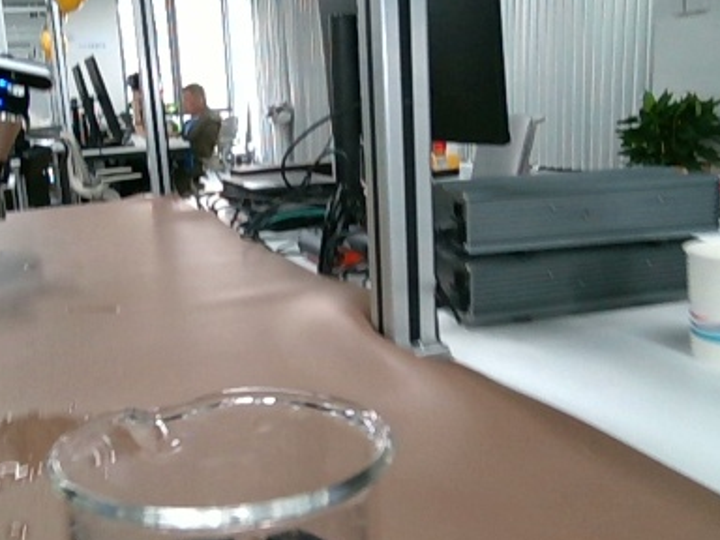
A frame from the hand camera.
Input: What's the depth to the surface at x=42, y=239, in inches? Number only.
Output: 46.7
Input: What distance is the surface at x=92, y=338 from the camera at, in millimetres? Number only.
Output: 651
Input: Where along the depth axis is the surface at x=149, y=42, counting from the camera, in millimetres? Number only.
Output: 1523
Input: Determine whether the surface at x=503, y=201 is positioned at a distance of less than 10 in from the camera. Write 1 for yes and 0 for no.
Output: 0
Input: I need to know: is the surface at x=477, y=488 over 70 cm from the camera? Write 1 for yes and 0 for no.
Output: 0
